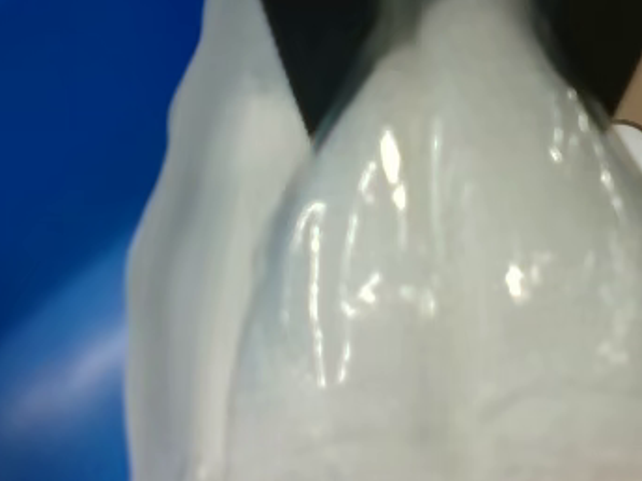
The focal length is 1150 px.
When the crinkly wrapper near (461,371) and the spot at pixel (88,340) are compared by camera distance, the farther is the spot at pixel (88,340).
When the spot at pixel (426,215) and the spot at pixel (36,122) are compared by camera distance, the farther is the spot at pixel (36,122).
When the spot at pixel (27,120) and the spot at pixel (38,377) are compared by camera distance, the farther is the spot at pixel (38,377).
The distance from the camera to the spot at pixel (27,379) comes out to 35 centimetres.
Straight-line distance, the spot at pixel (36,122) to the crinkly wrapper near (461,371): 19 centimetres.
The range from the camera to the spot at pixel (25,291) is 35 centimetres.
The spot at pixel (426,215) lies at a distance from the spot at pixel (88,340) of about 26 centimetres.
